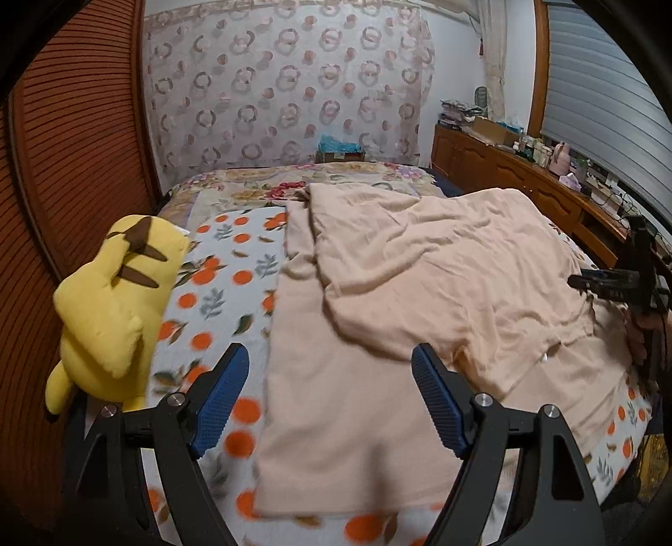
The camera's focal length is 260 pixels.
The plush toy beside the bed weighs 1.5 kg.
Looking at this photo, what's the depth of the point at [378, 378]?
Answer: 168 mm.
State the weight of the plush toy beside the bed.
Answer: The plush toy weighs 1.5 kg.
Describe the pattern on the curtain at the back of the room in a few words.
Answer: rings and round dots
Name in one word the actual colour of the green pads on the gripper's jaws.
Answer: Blue
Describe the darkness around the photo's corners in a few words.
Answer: black, curved vignetting
